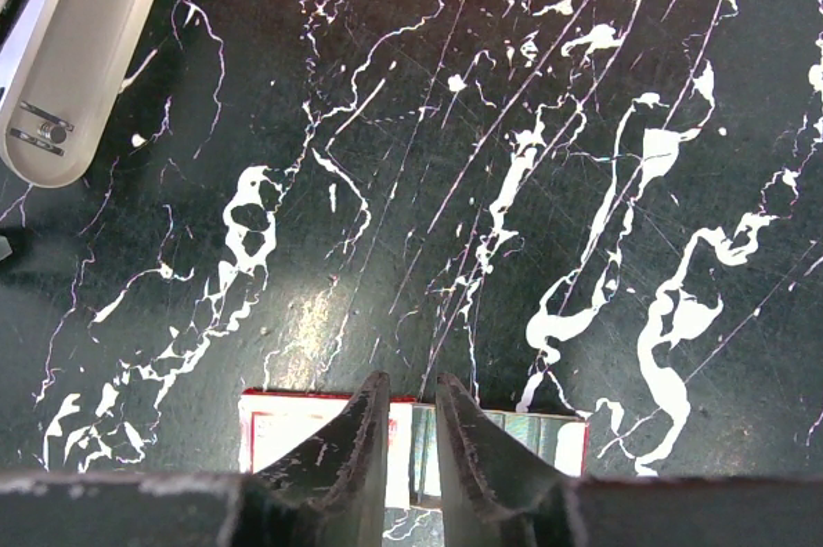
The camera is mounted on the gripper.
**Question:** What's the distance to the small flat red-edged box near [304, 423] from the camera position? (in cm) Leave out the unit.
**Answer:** 20.8

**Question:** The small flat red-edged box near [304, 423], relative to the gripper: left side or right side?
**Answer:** left

